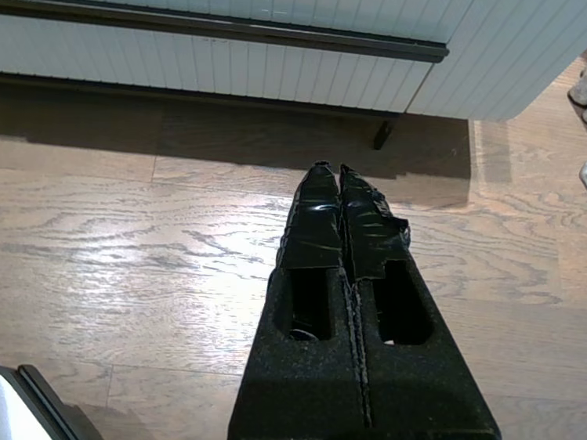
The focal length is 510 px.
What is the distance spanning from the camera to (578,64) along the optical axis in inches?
33.77

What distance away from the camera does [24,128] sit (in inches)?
29.13

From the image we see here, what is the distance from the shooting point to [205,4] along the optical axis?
19.70 inches

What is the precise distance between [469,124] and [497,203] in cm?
13.7

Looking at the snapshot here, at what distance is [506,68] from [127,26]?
41.8cm

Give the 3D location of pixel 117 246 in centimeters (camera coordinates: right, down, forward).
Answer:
(-24.5, 3.6, 69.7)

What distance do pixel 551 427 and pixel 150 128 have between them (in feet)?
2.287

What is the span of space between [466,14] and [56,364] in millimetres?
630

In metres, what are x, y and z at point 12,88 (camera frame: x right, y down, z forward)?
(-0.430, -0.201, 0.758)

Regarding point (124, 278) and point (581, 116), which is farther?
point (581, 116)

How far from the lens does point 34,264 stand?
0.679 meters

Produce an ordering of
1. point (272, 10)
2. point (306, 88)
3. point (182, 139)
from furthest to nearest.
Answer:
point (182, 139)
point (306, 88)
point (272, 10)

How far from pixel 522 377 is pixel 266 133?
1.645 ft

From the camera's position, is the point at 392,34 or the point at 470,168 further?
the point at 470,168

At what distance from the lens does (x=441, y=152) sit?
789mm

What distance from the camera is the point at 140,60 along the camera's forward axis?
0.600m

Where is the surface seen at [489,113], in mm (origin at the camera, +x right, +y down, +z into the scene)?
(254, -140, 657)

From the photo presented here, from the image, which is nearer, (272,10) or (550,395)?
(272,10)

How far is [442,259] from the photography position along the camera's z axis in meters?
0.733

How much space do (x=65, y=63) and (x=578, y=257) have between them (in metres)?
0.762

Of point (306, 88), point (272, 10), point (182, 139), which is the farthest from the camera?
point (182, 139)

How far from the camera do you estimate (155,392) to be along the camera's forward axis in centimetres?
64.0

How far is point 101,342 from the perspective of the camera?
2.148 feet
